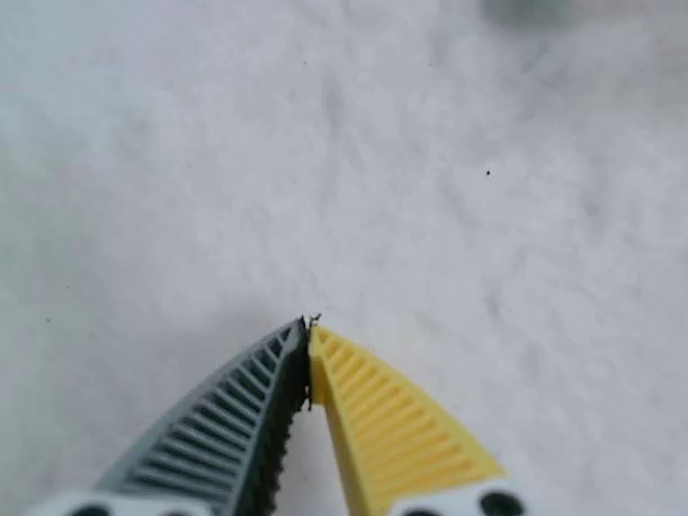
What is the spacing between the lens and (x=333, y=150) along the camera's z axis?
0.499 ft

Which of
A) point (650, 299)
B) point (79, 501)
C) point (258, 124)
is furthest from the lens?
point (258, 124)

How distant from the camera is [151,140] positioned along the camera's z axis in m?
0.16

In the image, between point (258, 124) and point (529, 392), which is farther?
point (258, 124)

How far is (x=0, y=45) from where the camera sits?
173 mm

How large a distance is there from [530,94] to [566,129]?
1.4cm

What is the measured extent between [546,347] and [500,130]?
6.2 centimetres

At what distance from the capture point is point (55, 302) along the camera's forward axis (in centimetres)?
15.8

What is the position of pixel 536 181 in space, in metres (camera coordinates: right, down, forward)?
(0.054, -0.021, 0.143)

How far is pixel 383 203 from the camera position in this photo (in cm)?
14.8

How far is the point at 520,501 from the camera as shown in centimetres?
7.7

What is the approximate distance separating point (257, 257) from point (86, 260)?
55mm

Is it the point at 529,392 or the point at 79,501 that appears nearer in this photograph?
the point at 79,501

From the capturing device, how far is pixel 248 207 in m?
0.15

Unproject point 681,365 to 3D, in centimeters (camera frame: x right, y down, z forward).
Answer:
(8.7, 2.8, 13.1)

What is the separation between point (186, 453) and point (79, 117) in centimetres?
12.6

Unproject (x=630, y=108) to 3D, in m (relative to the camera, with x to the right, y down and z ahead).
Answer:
(0.079, -0.041, 0.142)

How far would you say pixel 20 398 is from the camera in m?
0.15

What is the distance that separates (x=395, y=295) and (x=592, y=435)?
6.2cm

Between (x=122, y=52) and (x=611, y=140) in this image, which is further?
(x=122, y=52)

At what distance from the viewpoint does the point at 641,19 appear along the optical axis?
0.14m

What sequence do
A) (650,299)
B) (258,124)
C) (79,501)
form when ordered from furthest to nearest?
(258,124)
(650,299)
(79,501)

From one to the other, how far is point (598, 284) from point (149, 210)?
132 mm
